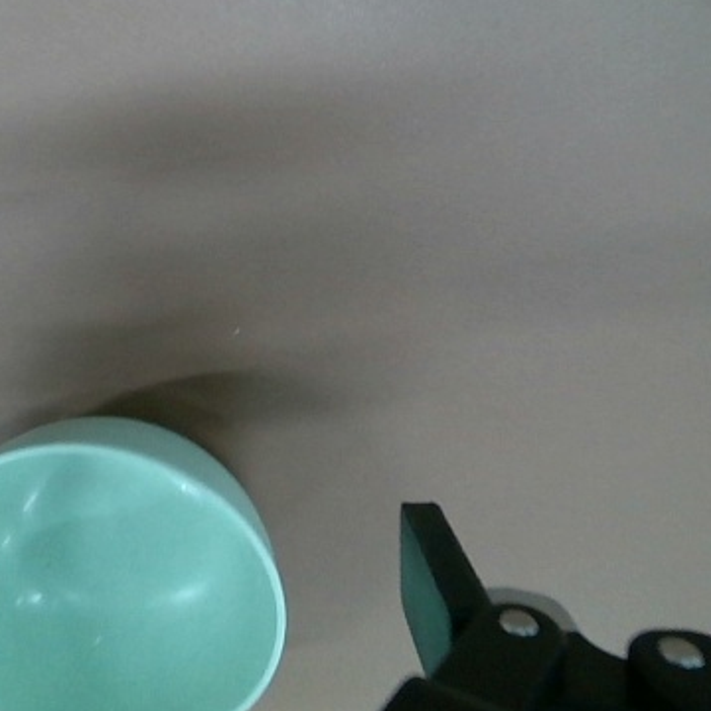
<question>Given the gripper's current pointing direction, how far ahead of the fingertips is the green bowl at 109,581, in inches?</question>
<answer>~5.6 in</answer>
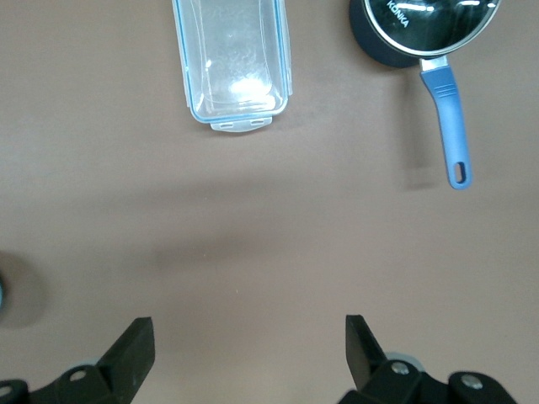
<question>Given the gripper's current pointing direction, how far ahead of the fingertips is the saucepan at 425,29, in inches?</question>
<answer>~10.8 in</answer>
